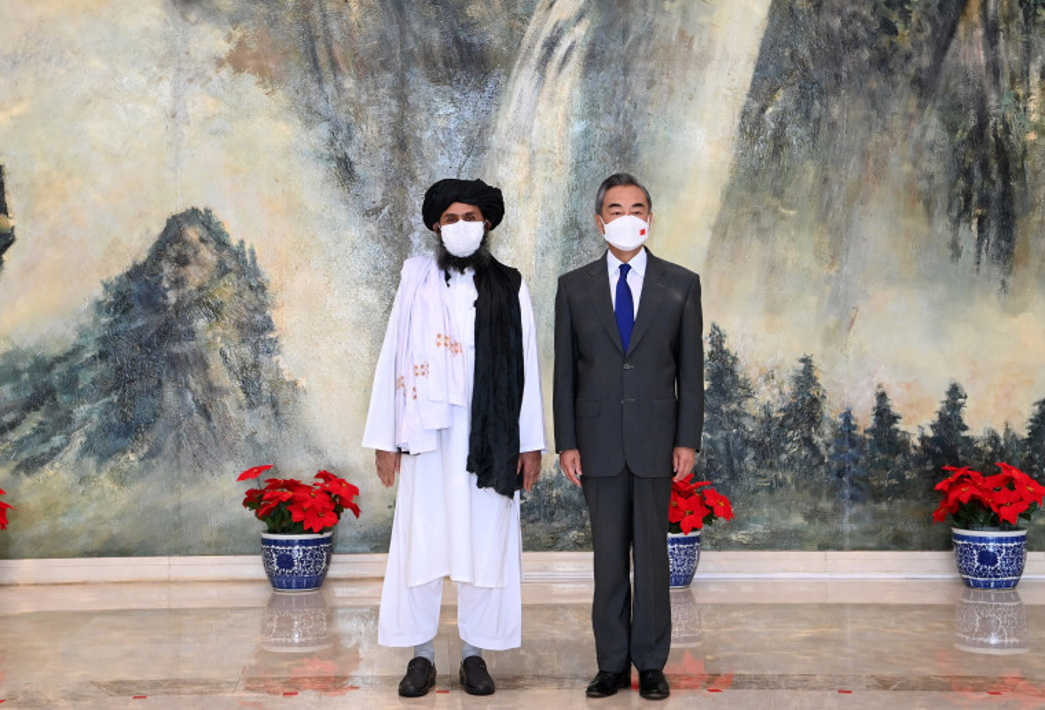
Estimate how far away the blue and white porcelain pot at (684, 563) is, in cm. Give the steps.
Edges: (683, 533), (683, 588)
Physical size ~ 28.8 cm
Size in pixels = 588 - 533 = 55 px
Focal length ~ 1210 px
Depth = focal length * physical size / size in pixels = 1210 * 28.8 / 55 = 633.6 cm
